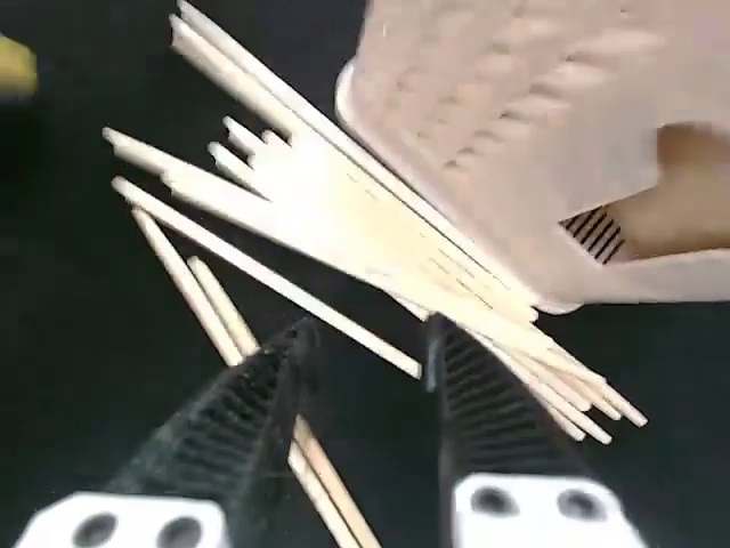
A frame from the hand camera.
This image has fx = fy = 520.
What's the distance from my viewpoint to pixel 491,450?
3.5 inches
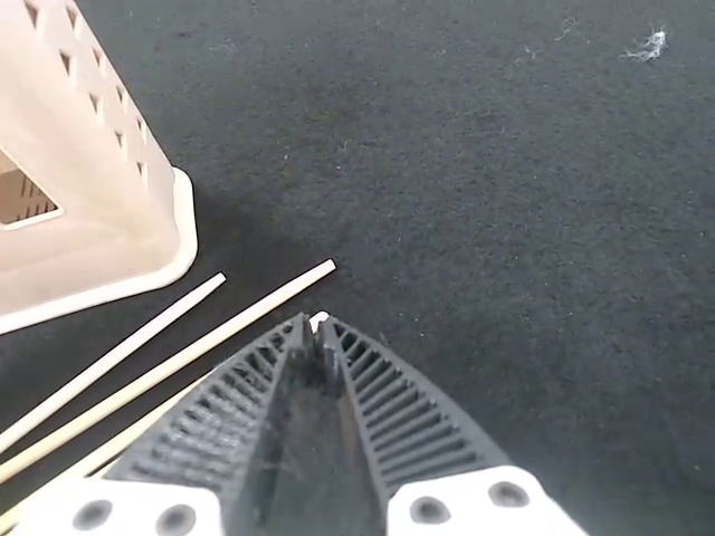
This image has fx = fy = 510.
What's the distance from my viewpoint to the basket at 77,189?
6.7 inches
